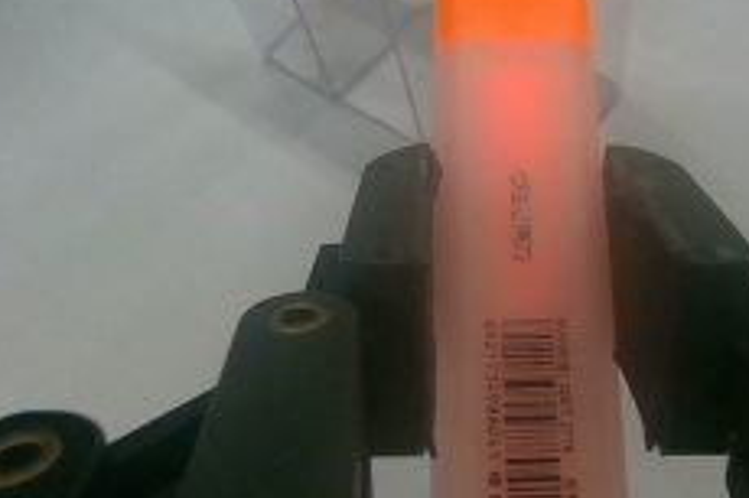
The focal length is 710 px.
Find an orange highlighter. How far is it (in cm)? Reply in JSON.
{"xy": [529, 473], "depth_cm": 7.7}
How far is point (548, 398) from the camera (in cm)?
7.9
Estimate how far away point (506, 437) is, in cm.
7.8
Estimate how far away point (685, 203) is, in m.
0.083
